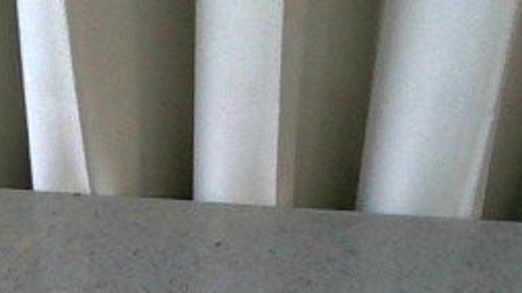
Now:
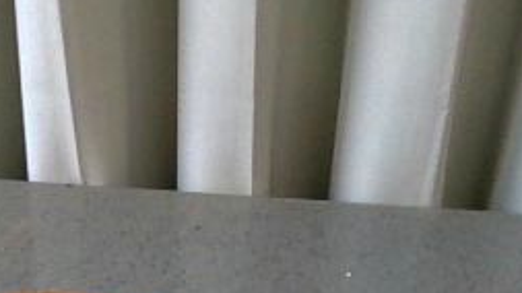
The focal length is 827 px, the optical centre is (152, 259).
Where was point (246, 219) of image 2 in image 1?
[270, 234]
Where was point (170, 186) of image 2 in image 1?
[186, 195]
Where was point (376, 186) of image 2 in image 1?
[411, 195]
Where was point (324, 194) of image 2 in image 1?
[353, 203]
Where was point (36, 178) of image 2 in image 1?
[41, 187]
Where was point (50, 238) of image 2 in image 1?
[57, 257]
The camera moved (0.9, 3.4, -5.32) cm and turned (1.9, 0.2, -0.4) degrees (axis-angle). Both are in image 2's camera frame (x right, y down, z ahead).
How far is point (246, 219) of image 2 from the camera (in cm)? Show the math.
Match in image 1: (270, 234)
Lens distortion: small
Without the rotation = (270, 234) rotated by (-1.9, -0.2, 0.4) degrees = (267, 262)
Shift in y = 262 - 219 = 43 px
Pixels from centre = 262 - 259 = 3 px
Depth = (focal length * move down - pixels from centre * move ahead) / shift = (827 * 3.4 - 3 * (-5.32)) / 43 = (2811.8 - (-15.96)) / 43 = 2827.76 / 43 = 65.8 cm
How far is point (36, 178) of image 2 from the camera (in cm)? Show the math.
Match in image 1: (41, 187)
Lens distortion: small
Without the rotation = (41, 187) rotated by (-1.9, -0.2, 0.4) degrees = (39, 214)
Shift in y = 214 - 178 = 36 px
Pixels from centre = 214 - 259 = -45 px
Depth = (focal length * move down - pixels from centre * move ahead) / shift = (827 * 3.4 - (-45) * (-5.32)) / 36 = (2811.8 - 239.4) / 36 = 2572.4 / 36 = 71.5 cm
